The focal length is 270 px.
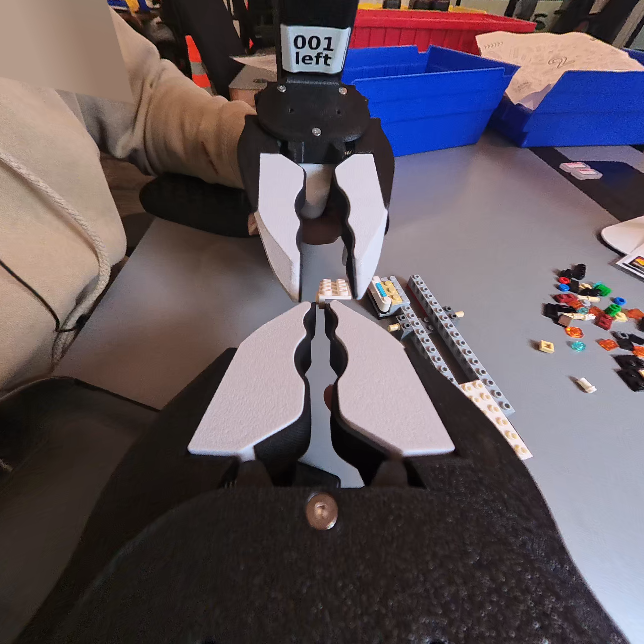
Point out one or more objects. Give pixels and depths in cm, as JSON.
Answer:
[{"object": "small cream studded plate", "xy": [333, 291], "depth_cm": 14.0}]

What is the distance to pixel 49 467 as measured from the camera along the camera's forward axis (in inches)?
5.61

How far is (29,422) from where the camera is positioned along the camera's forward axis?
0.157m

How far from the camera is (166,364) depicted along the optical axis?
0.196 metres

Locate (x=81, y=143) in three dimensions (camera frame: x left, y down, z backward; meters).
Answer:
(0.193, -0.144, -0.217)

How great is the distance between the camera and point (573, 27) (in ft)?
7.494

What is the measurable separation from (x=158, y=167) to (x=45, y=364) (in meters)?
0.260

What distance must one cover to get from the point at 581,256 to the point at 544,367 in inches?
6.70

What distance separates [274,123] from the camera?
6.54 inches

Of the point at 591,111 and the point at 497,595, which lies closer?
the point at 497,595

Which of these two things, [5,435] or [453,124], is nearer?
[5,435]

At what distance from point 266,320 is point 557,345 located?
0.233 m

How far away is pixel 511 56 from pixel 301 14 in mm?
614

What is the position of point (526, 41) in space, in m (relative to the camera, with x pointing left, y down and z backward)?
(-0.387, -0.533, -0.513)

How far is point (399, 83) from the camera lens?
1.128 feet

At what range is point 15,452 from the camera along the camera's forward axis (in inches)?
5.77

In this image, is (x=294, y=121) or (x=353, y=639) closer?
(x=353, y=639)

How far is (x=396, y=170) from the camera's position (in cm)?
40.4
